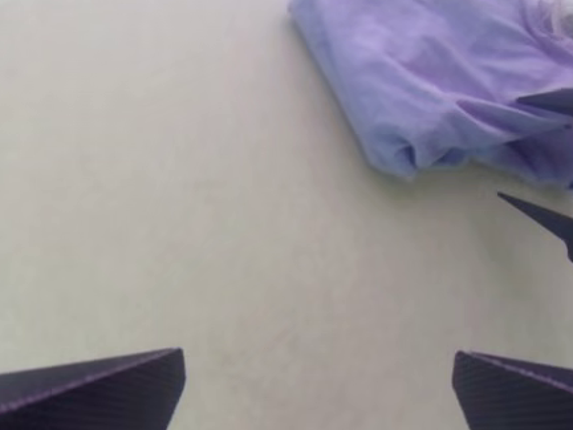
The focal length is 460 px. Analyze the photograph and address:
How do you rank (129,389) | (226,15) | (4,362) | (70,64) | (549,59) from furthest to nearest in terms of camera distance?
(549,59)
(226,15)
(70,64)
(4,362)
(129,389)

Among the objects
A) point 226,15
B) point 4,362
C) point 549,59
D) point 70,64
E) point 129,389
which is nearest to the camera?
point 129,389

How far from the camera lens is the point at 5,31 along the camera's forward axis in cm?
24.7

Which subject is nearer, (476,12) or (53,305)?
(53,305)

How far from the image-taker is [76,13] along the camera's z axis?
0.269 metres

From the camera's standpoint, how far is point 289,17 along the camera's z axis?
13.05 inches

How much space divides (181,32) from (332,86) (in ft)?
0.372

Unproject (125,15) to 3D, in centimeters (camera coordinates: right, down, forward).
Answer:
(-11.2, -13.9, 28.2)

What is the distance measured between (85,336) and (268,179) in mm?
149

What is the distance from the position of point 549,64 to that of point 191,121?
0.328 metres

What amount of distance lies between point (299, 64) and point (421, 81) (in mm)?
89

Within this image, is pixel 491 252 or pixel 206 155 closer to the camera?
pixel 206 155

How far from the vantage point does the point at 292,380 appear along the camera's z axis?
273 millimetres

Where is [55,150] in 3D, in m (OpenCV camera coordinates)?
(-0.139, -0.040, 0.248)

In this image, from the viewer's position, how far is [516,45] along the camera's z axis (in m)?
0.366

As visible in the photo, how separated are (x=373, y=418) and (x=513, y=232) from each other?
21.2 cm

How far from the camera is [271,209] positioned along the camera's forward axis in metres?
0.292

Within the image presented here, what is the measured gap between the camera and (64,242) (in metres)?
0.240

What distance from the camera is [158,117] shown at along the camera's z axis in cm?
27.7

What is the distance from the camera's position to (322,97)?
0.326 meters

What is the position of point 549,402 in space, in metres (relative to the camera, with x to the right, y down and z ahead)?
(0.045, 0.032, 0.064)

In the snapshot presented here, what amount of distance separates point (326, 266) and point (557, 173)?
10.16 inches

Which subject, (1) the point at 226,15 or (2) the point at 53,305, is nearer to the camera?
(2) the point at 53,305
